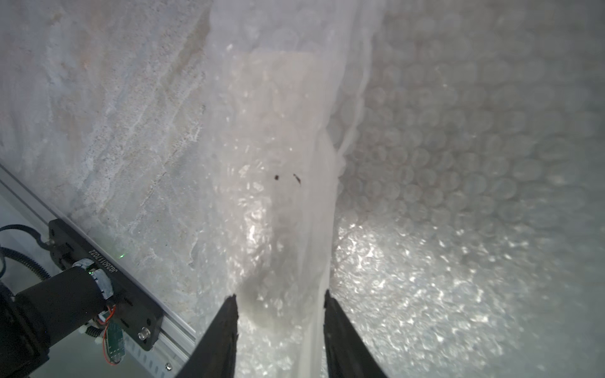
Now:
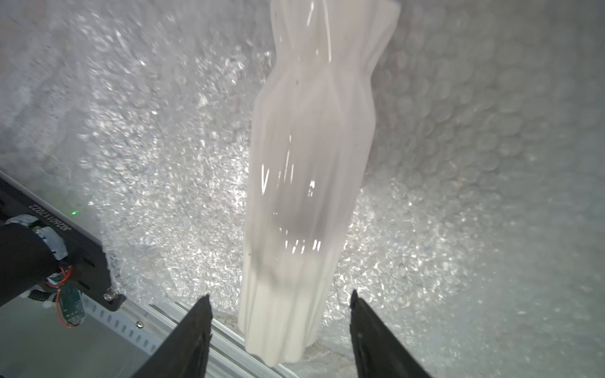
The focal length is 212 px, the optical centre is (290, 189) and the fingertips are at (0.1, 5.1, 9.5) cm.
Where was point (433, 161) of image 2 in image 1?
[438, 191]
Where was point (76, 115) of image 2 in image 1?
[122, 175]
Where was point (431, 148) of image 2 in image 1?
[432, 178]
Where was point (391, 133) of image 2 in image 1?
[383, 166]
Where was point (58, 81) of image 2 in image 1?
[110, 151]
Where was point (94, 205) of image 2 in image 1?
[134, 249]
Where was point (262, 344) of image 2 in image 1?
out of view
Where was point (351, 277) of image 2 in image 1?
[367, 326]
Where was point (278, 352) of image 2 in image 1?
out of view
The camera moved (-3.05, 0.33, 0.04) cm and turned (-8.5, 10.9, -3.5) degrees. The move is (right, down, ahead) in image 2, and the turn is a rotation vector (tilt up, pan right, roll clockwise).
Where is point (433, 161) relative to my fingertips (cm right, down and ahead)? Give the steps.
Match in image 1: (438, 191)
Lens distortion: small
Without the rotation = (438, 191) rotated by (8.5, -10.9, 3.5) degrees = (386, 168)
Shift in x = 386 - 433 = -47 px
Pixels from centre = 386 - 290 = 96 px
Depth = (focal length × move right - pixels from centre × move ahead) / shift = (212 × (-3.05) - 96 × 0.04) / (-47) = (-646.6 - 3.84) / (-47) = -650.44 / (-47) = 13.8 cm
Right of the camera = (x - centre x) × depth / focal length = (433 - 290) × 13.8 / 212 = 9.3 cm
Down from the camera = (y - centre y) × depth / focal length = (161 - 189) × 13.8 / 212 = -1.8 cm
From the fingertips = (right, down, depth) - fingertips = (9.3, -1.8, 13.8) - (0.1, 5.1, 9.5) = (9.2, -6.9, 4.3) cm
Between the fingers? no
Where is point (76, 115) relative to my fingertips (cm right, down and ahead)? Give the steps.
Match in image 1: (122, 175)
Lens distortion: small
Without the rotation = (122, 175) rotated by (8.5, -10.9, 3.5) degrees = (40, 122)
Shift in x = 40 - 76 = -36 px
Pixels from centre = 40 - 290 = -250 px
Depth = (focal length × move right - pixels from centre × move ahead) / shift = (212 × (-3.05) - (-250) × 0.04) / (-36) = (-646.6 - (-10)) / (-36) = -636.6 / (-36) = 17.7 cm
Right of the camera ≈ -17.9 cm
Down from the camera ≈ -5.8 cm
From the fingertips = (right, down, depth) - fingertips = (-17.9, -5.8, 17.7) - (0.1, 5.1, 9.5) = (-18.0, -10.9, 8.2) cm
Between the fingers? no
